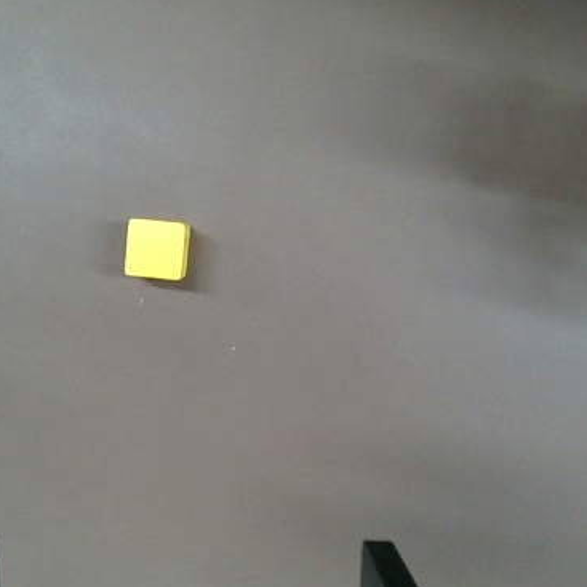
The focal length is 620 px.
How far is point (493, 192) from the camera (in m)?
0.569
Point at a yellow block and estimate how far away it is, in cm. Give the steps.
Location: (155, 243)
Edges: (127, 246), (188, 252)
Apparent span = √((188 - 127)² + (252 - 246)²) = 61 px
True span ≈ 5.2 cm
Depth = focal length · true span / apparent span = 620 · 5.2 / 61 = 52.9 cm
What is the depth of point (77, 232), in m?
0.586
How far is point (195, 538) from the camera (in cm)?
62.3
